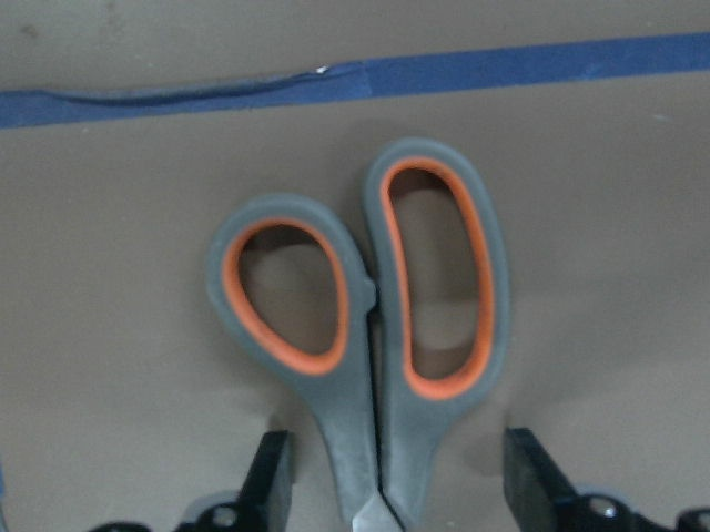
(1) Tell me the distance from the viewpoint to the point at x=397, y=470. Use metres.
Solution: 0.141 metres
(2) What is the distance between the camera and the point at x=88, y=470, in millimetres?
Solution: 148 millimetres
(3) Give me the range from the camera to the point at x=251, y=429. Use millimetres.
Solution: 148 millimetres
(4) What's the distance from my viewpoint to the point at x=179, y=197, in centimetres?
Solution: 13.9 centimetres
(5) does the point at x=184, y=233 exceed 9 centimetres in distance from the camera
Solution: yes
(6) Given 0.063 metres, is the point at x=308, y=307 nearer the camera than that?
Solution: no
